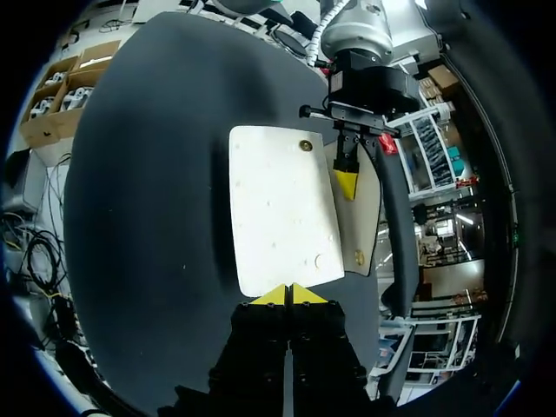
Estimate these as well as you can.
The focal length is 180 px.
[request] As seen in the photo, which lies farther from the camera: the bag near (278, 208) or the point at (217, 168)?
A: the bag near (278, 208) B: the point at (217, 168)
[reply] B
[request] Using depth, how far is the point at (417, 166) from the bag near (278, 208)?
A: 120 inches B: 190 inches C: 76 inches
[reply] A
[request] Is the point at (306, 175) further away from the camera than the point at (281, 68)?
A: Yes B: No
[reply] B
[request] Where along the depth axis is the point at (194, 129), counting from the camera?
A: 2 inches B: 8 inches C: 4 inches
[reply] B
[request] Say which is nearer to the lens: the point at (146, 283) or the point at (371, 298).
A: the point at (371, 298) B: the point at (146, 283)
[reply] B
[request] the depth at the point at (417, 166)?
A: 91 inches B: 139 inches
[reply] A
